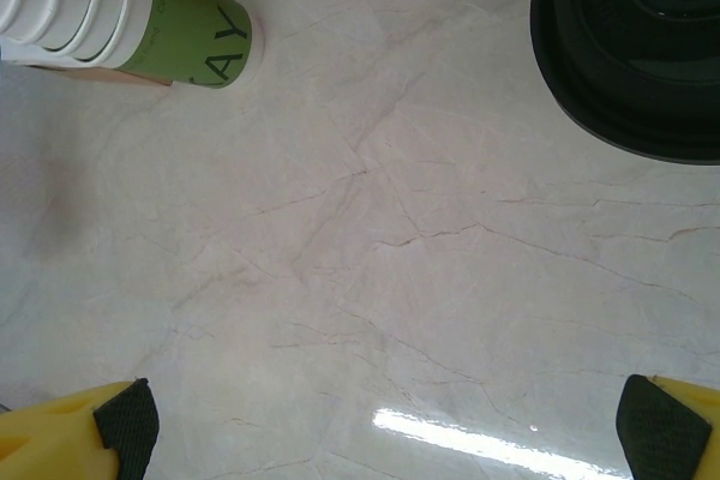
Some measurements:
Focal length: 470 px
**If the gripper visits the green cup and then comes home, is the homeward part of the trip rightward as seen from the wrist camera?
Options: yes | no**
yes

**If I rotate the picture 90 degrees clockwise, is the gripper above or below the green cup?
Options: below | above**
below

